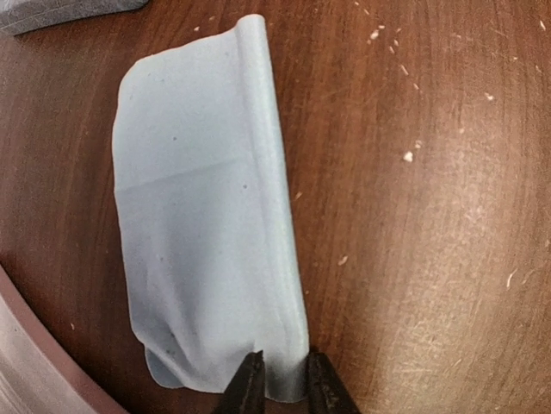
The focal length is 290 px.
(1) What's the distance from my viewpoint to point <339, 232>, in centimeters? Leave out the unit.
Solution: 9.4
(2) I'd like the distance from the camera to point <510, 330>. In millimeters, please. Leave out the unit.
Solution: 83
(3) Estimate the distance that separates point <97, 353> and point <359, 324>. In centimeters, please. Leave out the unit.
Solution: 12.0
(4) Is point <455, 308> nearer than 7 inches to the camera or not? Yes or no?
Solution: yes
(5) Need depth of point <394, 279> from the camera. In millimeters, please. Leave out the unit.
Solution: 91
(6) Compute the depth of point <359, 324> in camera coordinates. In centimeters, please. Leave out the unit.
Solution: 9.2
